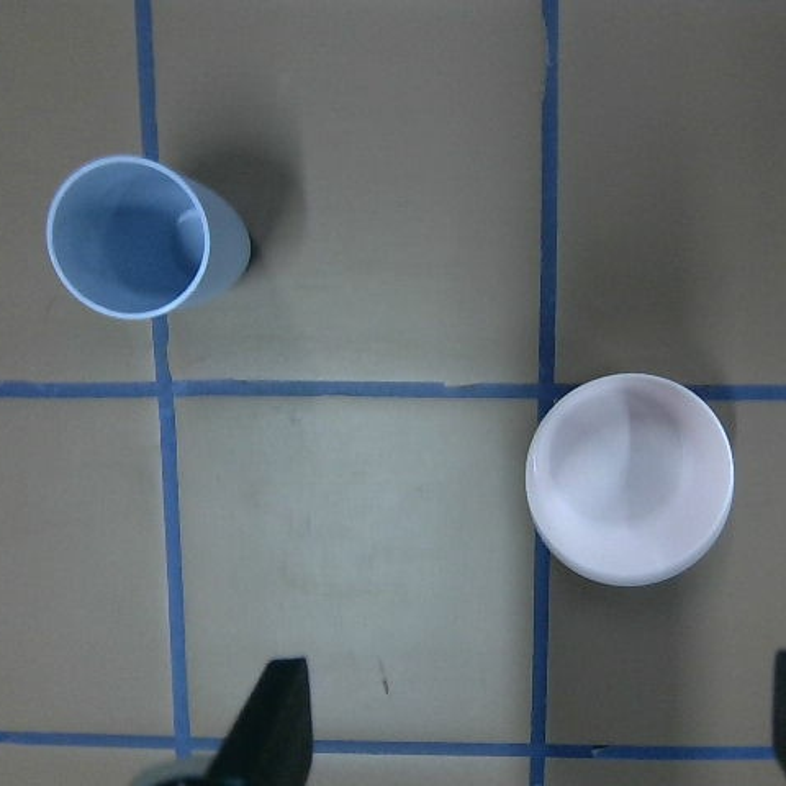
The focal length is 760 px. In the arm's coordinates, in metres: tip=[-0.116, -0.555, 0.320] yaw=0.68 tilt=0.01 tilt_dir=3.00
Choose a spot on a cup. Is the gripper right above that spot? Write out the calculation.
Cup: at (148, 244)
Going straight down, the gripper lands at: (506, 435)
Error right in the picture ≈ -0.207 m
Error up in the picture ≈ 0.120 m
Picture right, in the arm's axes = (cos(yaw), sin(yaw)) = (cos(0.68), sin(0.68)) = (0.778, 0.629)
Picture up, in the arm's axes = (-sin(yaw), cos(yaw)) = (-0.629, 0.778)
Move = error right × picture right + error up × picture up = -0.207 × (0.778, 0.629) + 0.120 × (-0.629, 0.778) = (-0.237, -0.037) m
Goal = tip + move = (-0.116, -0.555) + (-0.237, -0.037) = (-0.353, -0.592) m
Distance to move = √((-0.237)² + (-0.037)²) = 0.240 m
Lined up (within 0.02 m)? 0.240 ≥ 0.02, so no
